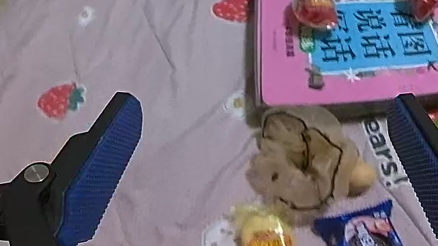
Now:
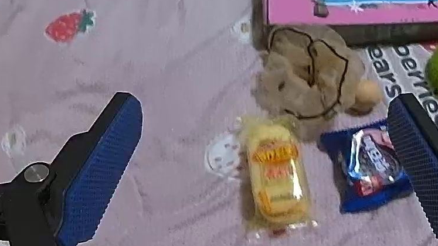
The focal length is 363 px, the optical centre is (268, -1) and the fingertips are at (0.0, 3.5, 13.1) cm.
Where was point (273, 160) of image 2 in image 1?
out of view
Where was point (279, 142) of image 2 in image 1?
[273, 234]
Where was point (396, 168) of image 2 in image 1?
out of view
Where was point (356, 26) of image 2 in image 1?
[352, 103]
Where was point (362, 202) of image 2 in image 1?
out of view
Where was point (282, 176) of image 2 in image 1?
out of view
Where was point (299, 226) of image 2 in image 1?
out of view
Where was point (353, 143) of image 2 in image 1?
[346, 231]
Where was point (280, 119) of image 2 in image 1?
[274, 208]
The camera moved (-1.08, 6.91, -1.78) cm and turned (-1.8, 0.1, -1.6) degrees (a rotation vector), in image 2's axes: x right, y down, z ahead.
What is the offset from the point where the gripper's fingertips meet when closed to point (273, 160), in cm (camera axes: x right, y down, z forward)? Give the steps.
In image 1: out of view, so can't triangulate
Estimated depth ≈ 26.4 cm
Right of the camera ≈ 0.4 cm
Down from the camera ≈ 12.6 cm
Offset = (right, down, depth) - fingertips = (0.4, 12.6, 26.4) - (0.0, 3.5, 13.1) = (0.4, 9.1, 13.3) cm
If I closed now, would that point be between the fingertips? no
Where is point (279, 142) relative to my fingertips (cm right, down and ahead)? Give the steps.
In image 1: (273, 234)
Lens distortion: too large to triangulate
Estimated depth ≈ 27.5 cm
Right of the camera ≈ 0.9 cm
Down from the camera ≈ 11.4 cm
Offset = (right, down, depth) - fingertips = (0.9, 11.4, 27.5) - (0.0, 3.5, 13.1) = (0.9, 7.9, 14.4) cm
If I closed now, would that point be between the fingertips? no
